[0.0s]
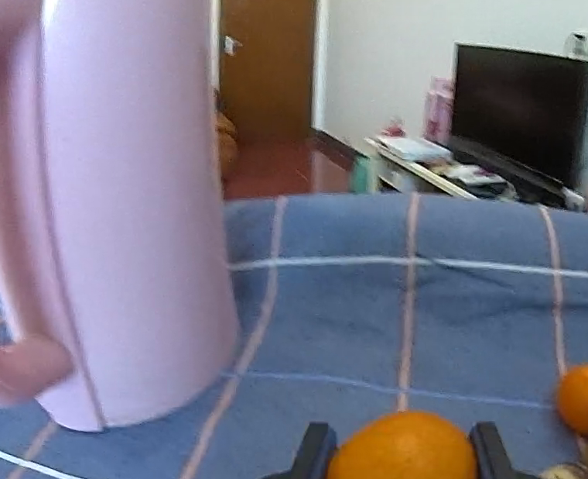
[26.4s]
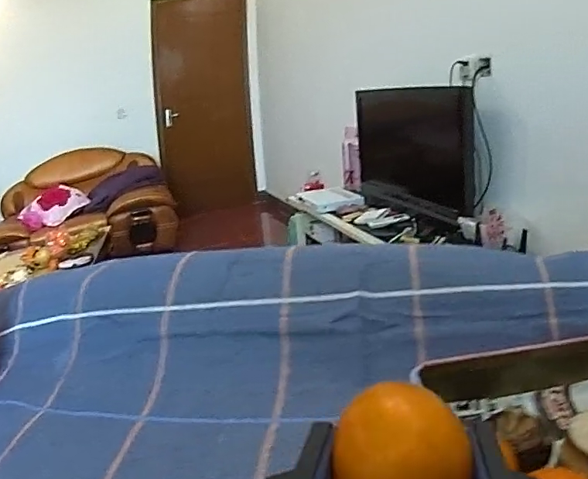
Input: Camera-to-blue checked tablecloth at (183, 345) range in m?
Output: 0.326
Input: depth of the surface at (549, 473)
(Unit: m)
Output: 0.147
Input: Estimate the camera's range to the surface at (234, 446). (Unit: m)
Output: 0.246
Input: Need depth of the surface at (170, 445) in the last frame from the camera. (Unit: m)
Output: 0.253
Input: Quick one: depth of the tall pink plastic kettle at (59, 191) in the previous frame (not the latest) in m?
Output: 0.172
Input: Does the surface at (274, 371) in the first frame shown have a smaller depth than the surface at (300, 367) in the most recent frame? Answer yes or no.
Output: yes
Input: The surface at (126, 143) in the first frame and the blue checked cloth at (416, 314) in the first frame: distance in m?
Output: 0.185
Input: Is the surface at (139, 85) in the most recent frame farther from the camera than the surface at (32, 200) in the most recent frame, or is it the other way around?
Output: surface at (139, 85) in the most recent frame
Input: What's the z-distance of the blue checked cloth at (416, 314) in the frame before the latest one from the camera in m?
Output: 0.269
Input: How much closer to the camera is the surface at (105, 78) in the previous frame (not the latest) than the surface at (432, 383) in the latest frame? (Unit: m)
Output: 0.060
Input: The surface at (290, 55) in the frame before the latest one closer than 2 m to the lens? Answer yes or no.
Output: no
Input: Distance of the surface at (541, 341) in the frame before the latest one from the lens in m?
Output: 0.240
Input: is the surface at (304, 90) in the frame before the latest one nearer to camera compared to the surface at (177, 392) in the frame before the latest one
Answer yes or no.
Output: no
